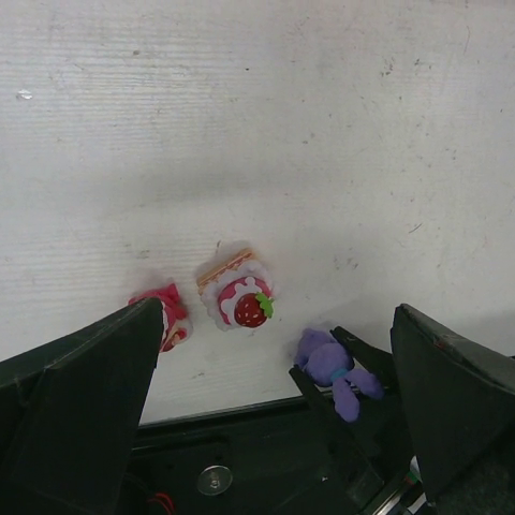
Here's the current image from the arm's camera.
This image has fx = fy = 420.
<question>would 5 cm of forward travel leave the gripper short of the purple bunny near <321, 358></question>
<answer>Yes.</answer>
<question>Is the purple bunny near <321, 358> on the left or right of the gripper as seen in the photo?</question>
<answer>Right.</answer>
